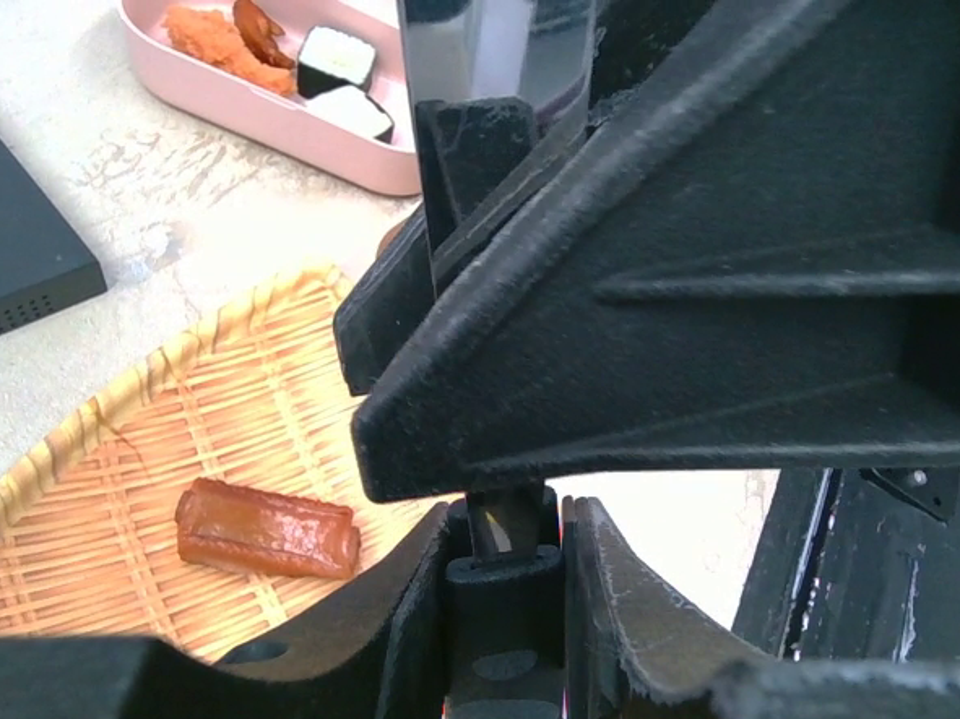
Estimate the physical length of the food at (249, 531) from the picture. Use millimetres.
Around 74mm long.
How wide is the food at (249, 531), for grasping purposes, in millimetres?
Around 33mm across.
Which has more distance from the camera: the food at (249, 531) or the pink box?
Looks like the pink box.
